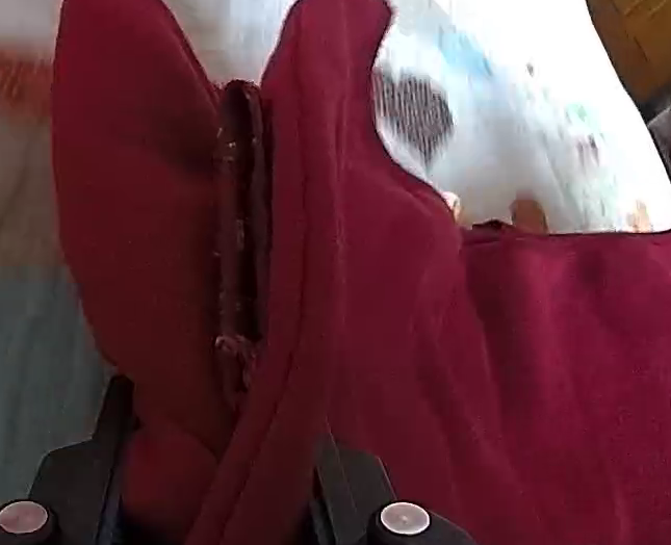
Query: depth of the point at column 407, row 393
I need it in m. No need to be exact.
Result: 0.17 meters
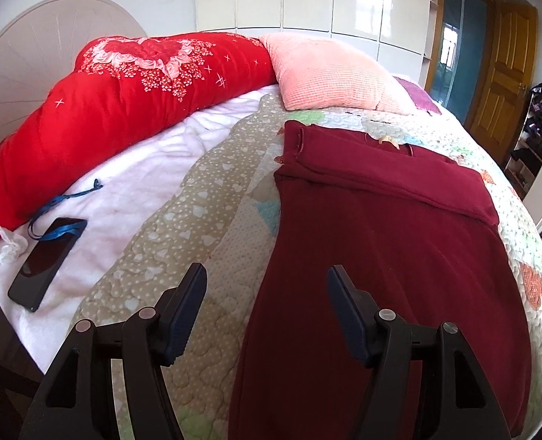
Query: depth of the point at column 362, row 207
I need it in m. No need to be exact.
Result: 0.27 meters
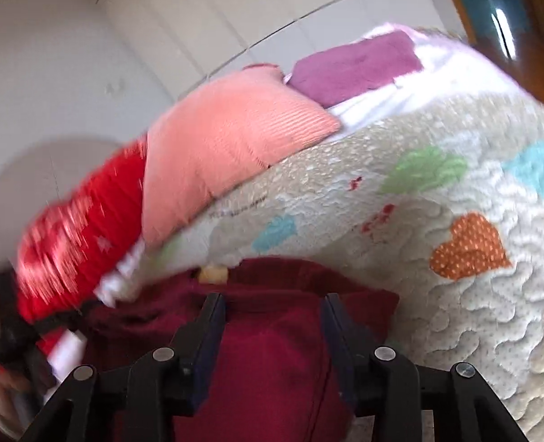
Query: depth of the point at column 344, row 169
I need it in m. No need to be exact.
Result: 0.33 meters
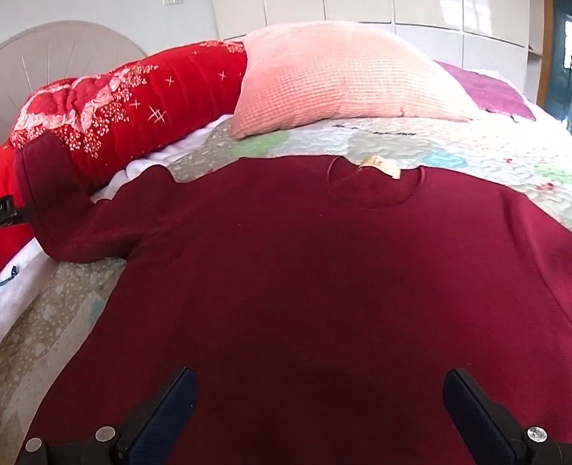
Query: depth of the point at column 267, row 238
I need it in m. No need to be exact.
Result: 0.23 meters
